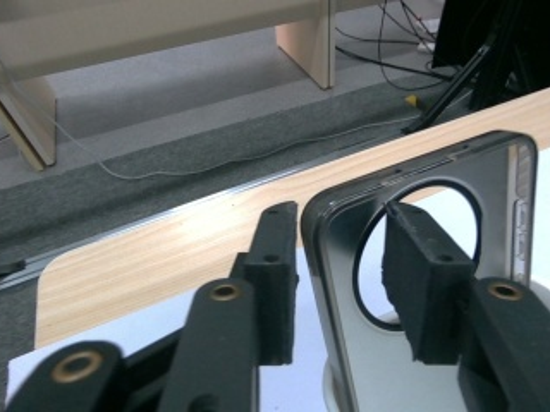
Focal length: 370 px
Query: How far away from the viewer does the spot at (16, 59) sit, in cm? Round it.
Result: 126
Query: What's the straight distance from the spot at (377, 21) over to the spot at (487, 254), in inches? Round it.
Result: 94
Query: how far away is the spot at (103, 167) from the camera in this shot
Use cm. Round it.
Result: 150
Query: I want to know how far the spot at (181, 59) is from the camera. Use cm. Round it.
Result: 210
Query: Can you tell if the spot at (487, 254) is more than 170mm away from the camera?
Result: no
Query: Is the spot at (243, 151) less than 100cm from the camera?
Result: no
